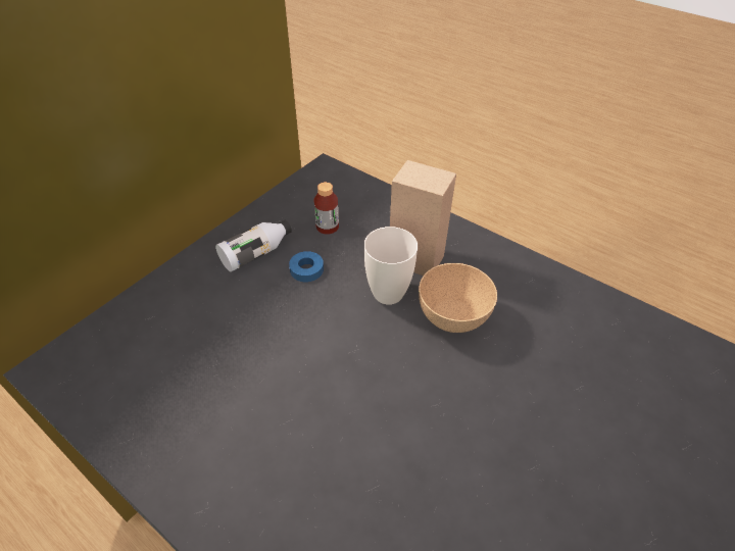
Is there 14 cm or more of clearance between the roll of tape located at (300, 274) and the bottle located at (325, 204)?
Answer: no
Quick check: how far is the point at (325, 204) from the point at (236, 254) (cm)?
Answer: 21
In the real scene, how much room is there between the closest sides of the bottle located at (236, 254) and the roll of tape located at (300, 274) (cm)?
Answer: 4
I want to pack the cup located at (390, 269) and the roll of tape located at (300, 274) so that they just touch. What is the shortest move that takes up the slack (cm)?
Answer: 10
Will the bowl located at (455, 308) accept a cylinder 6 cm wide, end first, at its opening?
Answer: yes
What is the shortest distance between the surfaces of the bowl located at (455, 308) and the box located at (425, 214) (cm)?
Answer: 3
